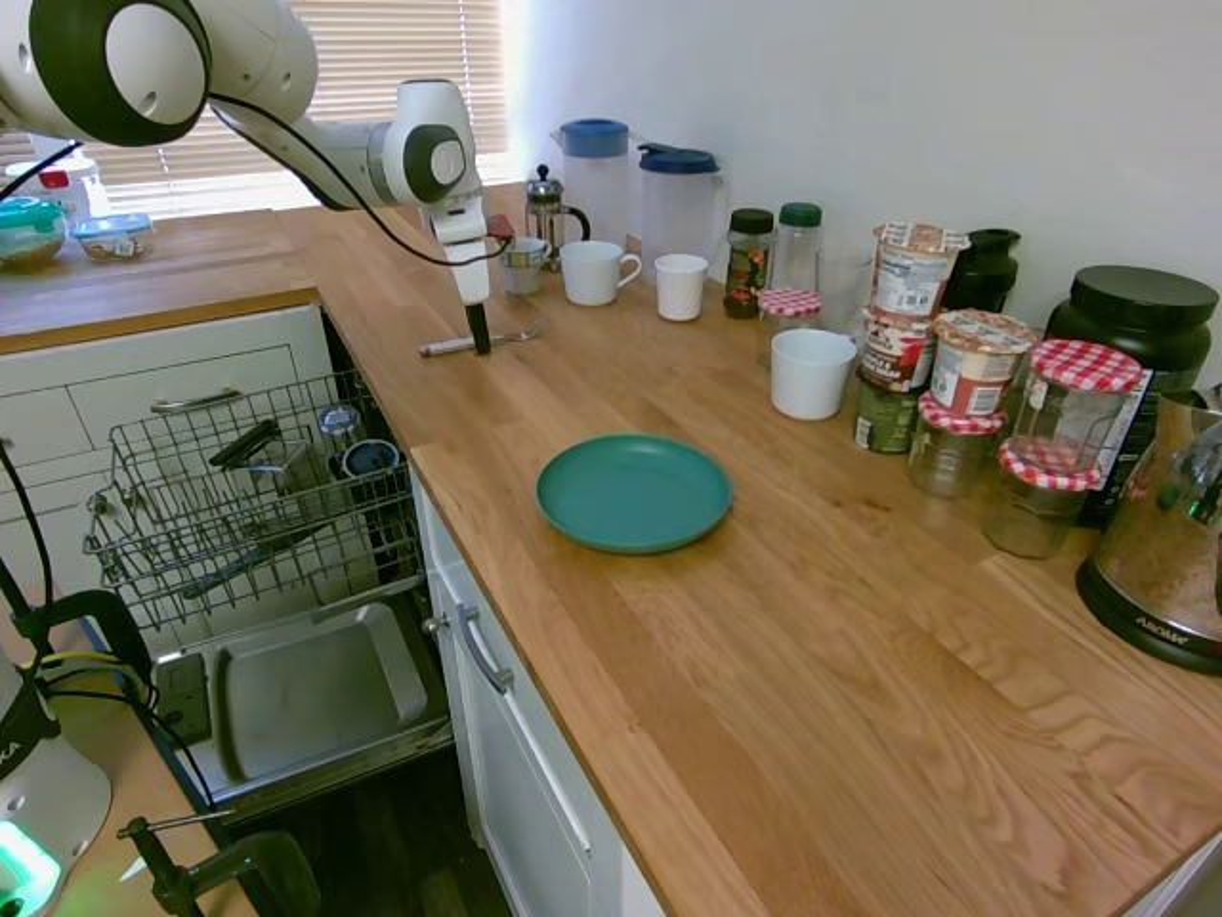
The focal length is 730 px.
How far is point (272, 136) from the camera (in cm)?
75.1
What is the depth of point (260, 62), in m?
0.593
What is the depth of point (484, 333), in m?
1.024
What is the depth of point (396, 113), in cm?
83.7
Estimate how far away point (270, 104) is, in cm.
62.9
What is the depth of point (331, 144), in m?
0.836
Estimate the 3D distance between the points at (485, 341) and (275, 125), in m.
0.413
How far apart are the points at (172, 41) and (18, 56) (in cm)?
8.6
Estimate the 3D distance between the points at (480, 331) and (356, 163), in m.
0.269
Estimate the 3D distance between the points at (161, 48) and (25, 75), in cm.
8.1
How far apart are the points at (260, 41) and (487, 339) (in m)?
0.488
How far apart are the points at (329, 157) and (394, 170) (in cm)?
8.6
